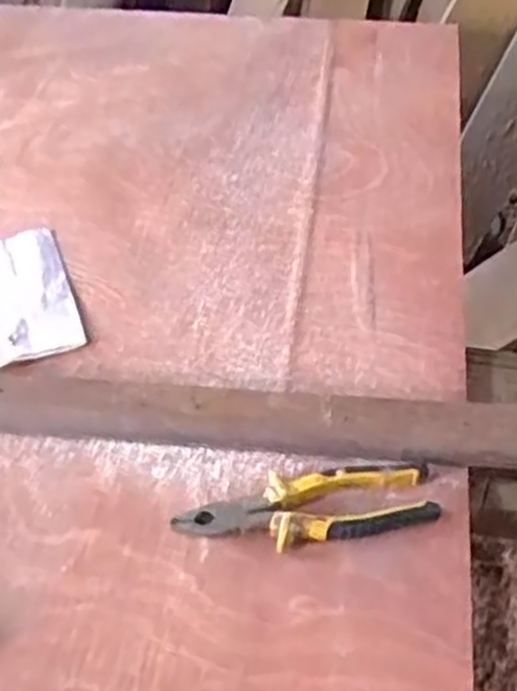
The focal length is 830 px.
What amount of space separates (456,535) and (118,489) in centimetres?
27.1

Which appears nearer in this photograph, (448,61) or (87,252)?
(87,252)

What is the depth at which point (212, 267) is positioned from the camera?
32.60 inches

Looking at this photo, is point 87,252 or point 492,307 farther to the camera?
point 492,307

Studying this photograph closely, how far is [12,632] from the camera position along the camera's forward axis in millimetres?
631

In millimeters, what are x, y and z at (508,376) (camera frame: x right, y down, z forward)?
(238, 30, 780)

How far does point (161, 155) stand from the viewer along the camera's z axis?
935mm

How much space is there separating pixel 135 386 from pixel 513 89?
0.86 meters

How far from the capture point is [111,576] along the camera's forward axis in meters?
0.65

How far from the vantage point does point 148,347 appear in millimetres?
771

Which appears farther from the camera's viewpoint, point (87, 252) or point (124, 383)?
point (87, 252)

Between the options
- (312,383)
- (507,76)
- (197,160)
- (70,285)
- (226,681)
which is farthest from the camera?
(507,76)

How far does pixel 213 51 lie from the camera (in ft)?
3.43

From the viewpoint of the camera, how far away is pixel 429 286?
0.80 metres

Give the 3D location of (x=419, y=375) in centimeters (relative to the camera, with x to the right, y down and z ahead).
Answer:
(14.4, 2.7, 73.6)

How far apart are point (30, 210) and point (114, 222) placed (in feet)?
0.31

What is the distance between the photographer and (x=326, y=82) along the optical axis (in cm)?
98.9

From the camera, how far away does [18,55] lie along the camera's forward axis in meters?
1.04

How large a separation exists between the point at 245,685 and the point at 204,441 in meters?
0.20

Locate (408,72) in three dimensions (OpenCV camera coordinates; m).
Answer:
(0.182, -0.331, 0.977)

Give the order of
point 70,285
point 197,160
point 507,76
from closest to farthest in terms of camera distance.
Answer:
point 70,285 → point 197,160 → point 507,76

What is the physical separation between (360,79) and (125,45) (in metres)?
0.31

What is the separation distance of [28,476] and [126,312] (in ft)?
0.59
